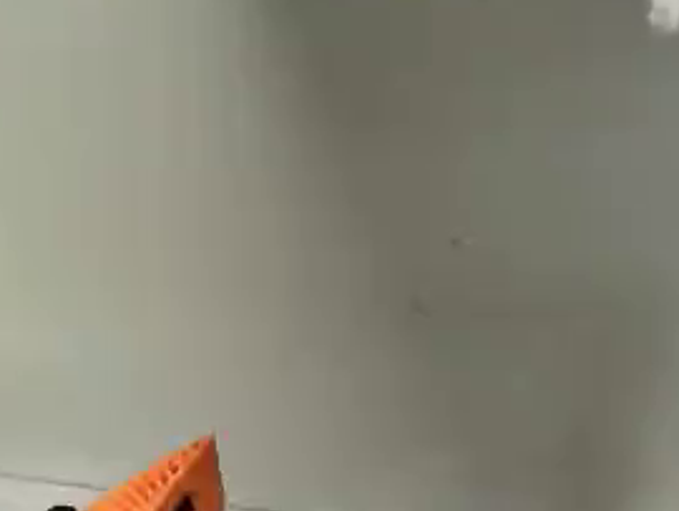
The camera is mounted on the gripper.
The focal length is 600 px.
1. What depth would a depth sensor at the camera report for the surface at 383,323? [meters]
0.310
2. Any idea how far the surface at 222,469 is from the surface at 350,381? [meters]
0.126
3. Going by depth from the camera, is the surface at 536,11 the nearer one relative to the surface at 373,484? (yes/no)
yes
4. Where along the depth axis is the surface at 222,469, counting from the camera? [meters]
0.400
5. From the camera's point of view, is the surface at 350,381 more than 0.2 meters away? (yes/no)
yes
